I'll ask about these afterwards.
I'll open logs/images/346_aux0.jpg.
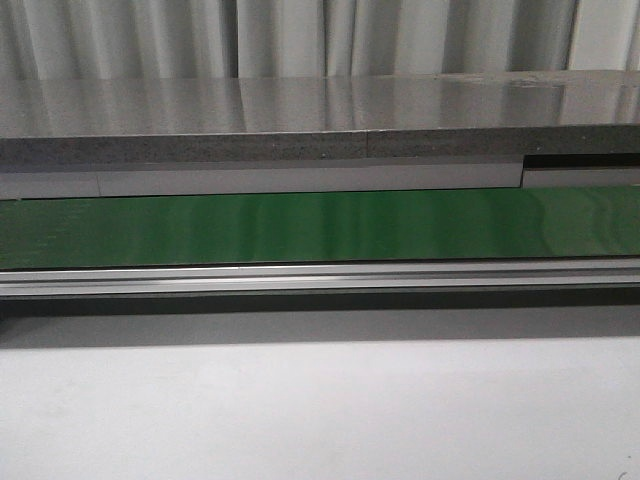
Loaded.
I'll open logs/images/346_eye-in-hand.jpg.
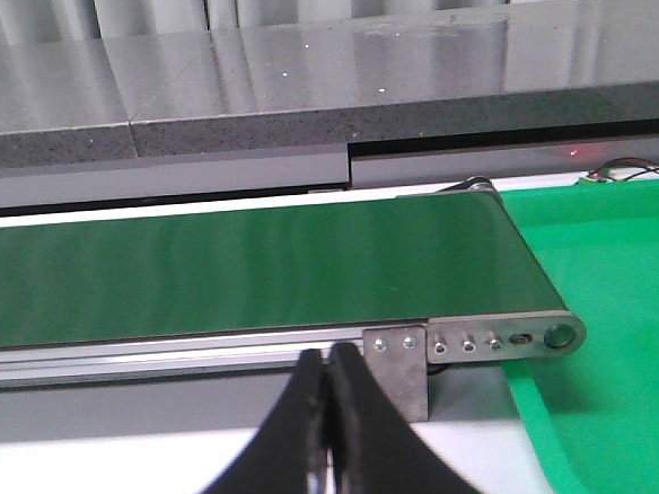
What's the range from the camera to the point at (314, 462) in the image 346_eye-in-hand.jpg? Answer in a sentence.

As far as I can tell, the point at (314, 462) in the image 346_eye-in-hand.jpg is 73 millimetres from the camera.

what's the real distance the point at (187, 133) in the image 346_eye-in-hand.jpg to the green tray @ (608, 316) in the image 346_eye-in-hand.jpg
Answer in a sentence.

Measured point to point, the point at (187, 133) in the image 346_eye-in-hand.jpg and the green tray @ (608, 316) in the image 346_eye-in-hand.jpg are 416 millimetres apart.

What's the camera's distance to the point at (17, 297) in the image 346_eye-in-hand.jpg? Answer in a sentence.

The camera sees the point at (17, 297) in the image 346_eye-in-hand.jpg at a depth of 345 millimetres.

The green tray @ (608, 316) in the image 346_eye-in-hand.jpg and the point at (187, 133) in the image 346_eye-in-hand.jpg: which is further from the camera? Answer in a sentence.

Of the green tray @ (608, 316) in the image 346_eye-in-hand.jpg and the point at (187, 133) in the image 346_eye-in-hand.jpg, the one farther from the camera is the point at (187, 133) in the image 346_eye-in-hand.jpg.

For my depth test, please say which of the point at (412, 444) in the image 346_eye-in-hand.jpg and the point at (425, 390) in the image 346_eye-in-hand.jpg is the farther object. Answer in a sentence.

Between the point at (412, 444) in the image 346_eye-in-hand.jpg and the point at (425, 390) in the image 346_eye-in-hand.jpg, the one lying at greater depth is the point at (425, 390) in the image 346_eye-in-hand.jpg.

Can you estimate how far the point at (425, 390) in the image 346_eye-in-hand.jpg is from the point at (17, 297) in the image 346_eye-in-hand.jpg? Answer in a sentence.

The actual distance between the point at (17, 297) in the image 346_eye-in-hand.jpg and the point at (425, 390) in the image 346_eye-in-hand.jpg is close to 253 millimetres.

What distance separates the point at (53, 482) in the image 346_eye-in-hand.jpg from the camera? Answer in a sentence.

The range from the camera to the point at (53, 482) in the image 346_eye-in-hand.jpg is 309 millimetres.

